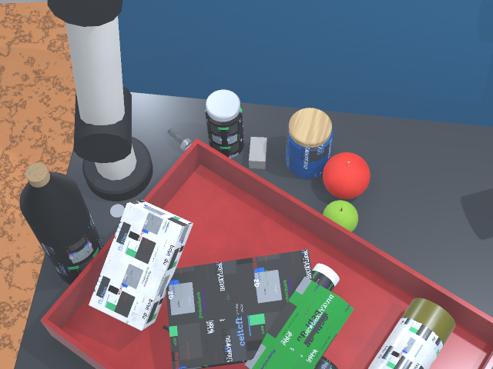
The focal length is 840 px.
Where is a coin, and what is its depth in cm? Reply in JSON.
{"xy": [117, 211], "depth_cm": 146.2}
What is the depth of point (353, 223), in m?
1.394
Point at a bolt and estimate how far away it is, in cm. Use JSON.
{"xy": [179, 139], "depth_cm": 151.1}
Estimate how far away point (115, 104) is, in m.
1.270
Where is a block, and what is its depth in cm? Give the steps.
Pixel: (257, 152)
Endpoints: (256, 167), (259, 137)
Size in the image = √((259 − 256)² + (167 − 137)²) = 30 px
Actual size ≈ 5.6 cm
Depth = focal length × actual size / size in the image = 840 × 5.6 / 30 = 156.8 cm
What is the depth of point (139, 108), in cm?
156.6
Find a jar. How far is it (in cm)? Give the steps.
Pixel: (309, 142)
Endpoints: (287, 142), (331, 143)
Size in the image = √((331 − 287)² + (143 − 142)²) = 44 px
Actual size ≈ 7.5 cm
Depth = focal length × actual size / size in the image = 840 × 7.5 / 44 = 143.2 cm
